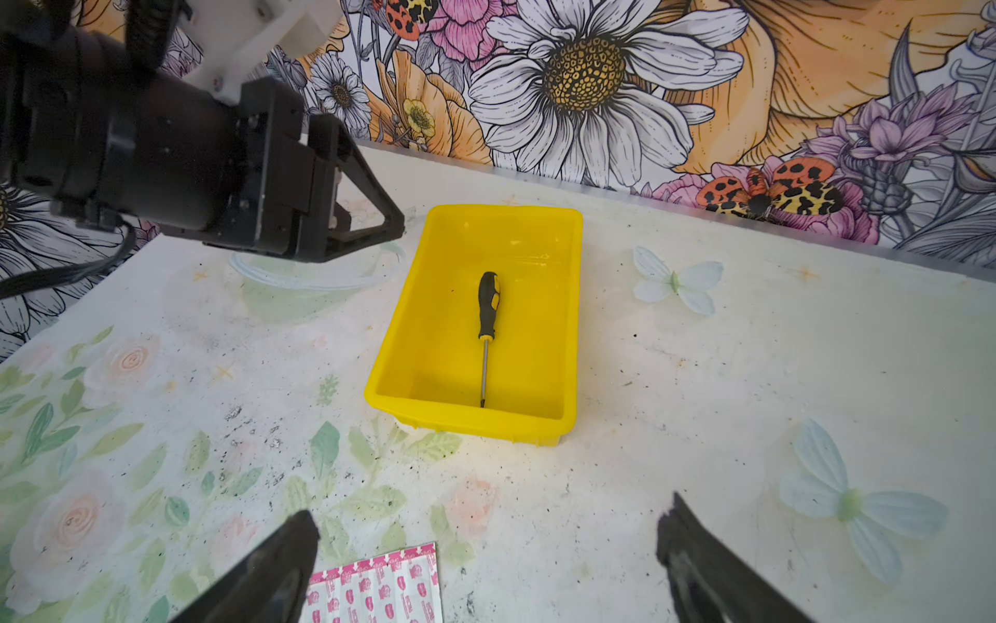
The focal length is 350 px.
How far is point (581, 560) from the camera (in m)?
0.284
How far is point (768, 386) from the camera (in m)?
0.341
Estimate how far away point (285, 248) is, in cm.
15.4
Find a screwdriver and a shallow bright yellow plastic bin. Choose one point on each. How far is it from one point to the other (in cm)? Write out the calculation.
Screwdriver: pixel (489, 282), depth ~ 40.7 cm
Shallow bright yellow plastic bin: pixel (523, 243), depth ~ 42.8 cm
Offset across the image ~ 6.4 cm
Depth offset = 42.8 - 40.7 = 2.1 cm
Straight-line distance = sqrt(offset across the image**2 + depth offset**2) = sqrt(6.4**2 + 2.1**2) = 6.7 cm
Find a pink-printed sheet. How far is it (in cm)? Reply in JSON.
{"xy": [385, 589], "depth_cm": 28.6}
